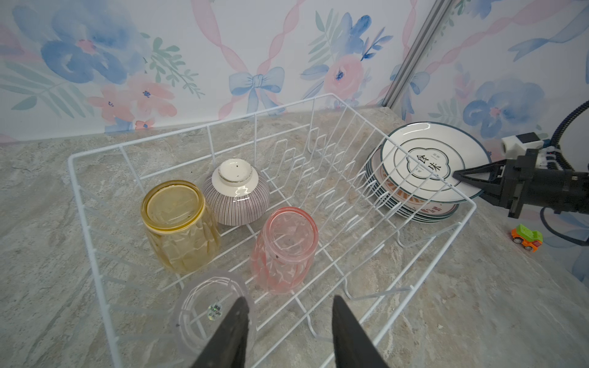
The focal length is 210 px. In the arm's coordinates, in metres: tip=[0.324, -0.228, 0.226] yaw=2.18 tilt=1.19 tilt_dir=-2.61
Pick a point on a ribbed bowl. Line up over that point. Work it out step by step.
Ribbed bowl: pixel (235, 197)
Where the gripper would land: (257, 356)
Offset right in the picture ≈ -0.052 m
Offset up in the picture ≈ 0.165 m
Picture right, in the arm's axes = (cos(yaw), sin(yaw)) = (cos(2.18), sin(2.18)) = (-0.572, 0.820)
Picture up, in the arm's axes = (-sin(yaw), cos(yaw)) = (-0.820, -0.572)
Move = offset right × picture right + offset up × picture up = -0.052 × (-0.572, 0.820) + 0.165 × (-0.820, -0.572) = (-0.106, -0.137) m
Goal = tip + move = (0.324, -0.228) + (-0.106, -0.137) = (0.218, -0.365) m
Length of the move = √((-0.106)² + (-0.137)²) = 0.173 m
Already lined up (within 0.02 m)? 0.173 ≥ 0.02, so no
